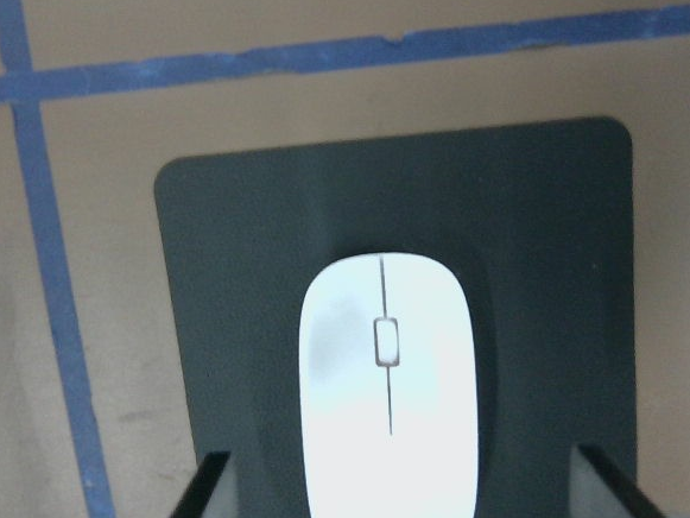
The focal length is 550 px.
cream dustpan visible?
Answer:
No
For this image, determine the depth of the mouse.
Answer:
Around 18.6 centimeters.
